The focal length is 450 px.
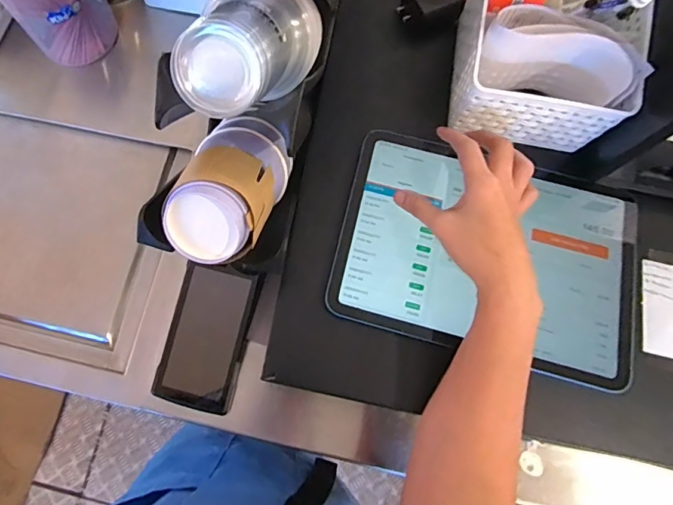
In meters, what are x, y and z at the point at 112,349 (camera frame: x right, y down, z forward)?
(-0.251, 0.107, 0.485)

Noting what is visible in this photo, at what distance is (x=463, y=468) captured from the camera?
33.1cm

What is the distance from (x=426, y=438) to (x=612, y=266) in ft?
0.720

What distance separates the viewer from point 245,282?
1.541 feet

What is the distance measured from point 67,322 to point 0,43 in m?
0.400

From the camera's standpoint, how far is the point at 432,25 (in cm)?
47.0

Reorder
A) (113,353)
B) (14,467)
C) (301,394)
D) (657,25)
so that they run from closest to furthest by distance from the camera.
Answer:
1. (657,25)
2. (113,353)
3. (301,394)
4. (14,467)

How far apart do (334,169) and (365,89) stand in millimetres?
91

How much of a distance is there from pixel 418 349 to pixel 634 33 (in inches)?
12.40

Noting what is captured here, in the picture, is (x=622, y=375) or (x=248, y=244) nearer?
(x=248, y=244)

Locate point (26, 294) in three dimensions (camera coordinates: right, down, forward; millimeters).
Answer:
(-362, 49, 491)

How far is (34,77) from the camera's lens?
61.0cm

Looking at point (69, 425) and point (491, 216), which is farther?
point (69, 425)

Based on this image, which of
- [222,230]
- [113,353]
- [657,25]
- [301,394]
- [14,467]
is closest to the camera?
[222,230]

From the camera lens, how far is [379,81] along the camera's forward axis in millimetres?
457

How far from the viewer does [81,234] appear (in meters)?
0.515

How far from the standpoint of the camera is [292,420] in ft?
2.693

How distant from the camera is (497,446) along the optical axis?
13.28 inches

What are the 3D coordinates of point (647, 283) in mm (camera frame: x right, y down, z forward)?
(260, 24, 428)

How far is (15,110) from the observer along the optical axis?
546 mm

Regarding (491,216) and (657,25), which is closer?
(491,216)

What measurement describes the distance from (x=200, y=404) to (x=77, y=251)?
0.236m

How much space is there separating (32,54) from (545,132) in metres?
0.677
